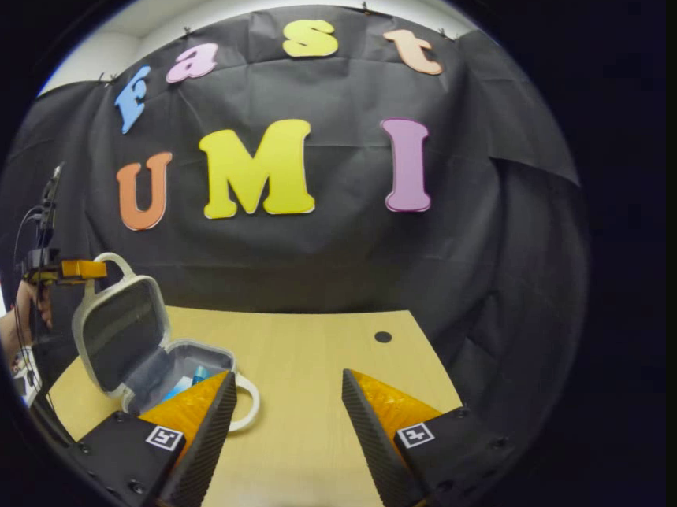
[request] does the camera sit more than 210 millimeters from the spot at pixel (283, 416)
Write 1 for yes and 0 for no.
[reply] 1
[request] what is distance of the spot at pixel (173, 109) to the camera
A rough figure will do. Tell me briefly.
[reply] The depth of the spot at pixel (173, 109) is 632 millimeters.
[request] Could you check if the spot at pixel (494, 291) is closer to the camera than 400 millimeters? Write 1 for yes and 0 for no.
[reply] 0
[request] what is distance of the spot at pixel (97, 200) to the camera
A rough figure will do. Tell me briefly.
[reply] The depth of the spot at pixel (97, 200) is 668 millimeters.
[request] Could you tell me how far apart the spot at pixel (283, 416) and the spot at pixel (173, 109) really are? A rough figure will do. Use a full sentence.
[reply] The real-world distance between the spot at pixel (283, 416) and the spot at pixel (173, 109) is approximately 1095 millimeters.
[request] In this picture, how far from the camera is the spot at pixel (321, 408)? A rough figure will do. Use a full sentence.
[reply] The distance from the camera to the spot at pixel (321, 408) is 453 millimeters.
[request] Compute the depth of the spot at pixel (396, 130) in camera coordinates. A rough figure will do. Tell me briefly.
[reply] The depth of the spot at pixel (396, 130) is 693 millimeters.
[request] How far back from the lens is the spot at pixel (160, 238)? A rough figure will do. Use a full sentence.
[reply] The camera is separated from the spot at pixel (160, 238) by 751 millimeters.
